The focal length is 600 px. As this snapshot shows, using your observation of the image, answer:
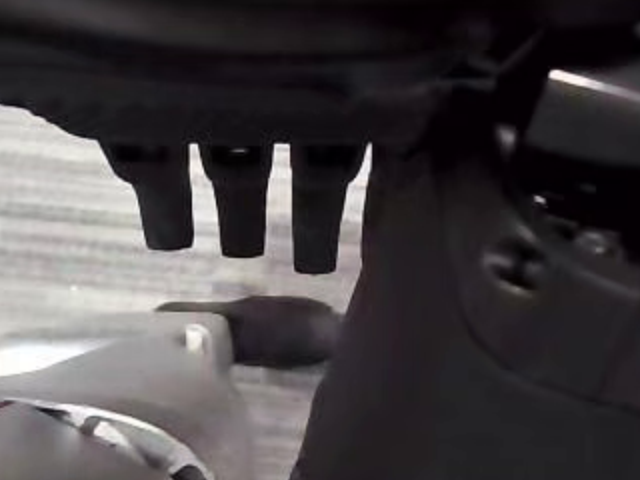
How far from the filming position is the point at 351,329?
2.99 inches

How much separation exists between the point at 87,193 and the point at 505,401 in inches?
26.06

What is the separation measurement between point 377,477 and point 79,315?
648mm

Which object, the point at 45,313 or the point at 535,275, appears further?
the point at 45,313

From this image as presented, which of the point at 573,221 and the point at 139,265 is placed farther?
the point at 139,265

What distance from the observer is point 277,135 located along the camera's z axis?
0.069 meters

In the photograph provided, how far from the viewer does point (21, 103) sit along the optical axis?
6.9 cm

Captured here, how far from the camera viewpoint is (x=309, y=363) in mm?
650

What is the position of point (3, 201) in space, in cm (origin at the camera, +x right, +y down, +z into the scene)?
(-34.9, -4.2, 65.5)

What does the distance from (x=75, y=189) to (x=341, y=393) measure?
64.6 centimetres

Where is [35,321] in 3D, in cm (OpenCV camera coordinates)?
(-31.5, 9.1, 65.2)

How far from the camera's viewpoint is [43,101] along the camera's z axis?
66mm

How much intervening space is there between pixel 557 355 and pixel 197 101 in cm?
4.3

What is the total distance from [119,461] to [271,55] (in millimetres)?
113

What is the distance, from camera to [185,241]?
0.153 meters

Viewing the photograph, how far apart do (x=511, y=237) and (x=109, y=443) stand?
121 mm

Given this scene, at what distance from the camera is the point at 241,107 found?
6.3 cm

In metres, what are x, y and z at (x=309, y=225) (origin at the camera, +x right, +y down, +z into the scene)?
(-0.003, -0.003, 0.144)

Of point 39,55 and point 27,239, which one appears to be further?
point 27,239

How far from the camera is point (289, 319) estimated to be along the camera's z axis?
635 mm

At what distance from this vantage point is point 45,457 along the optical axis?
0.125 metres
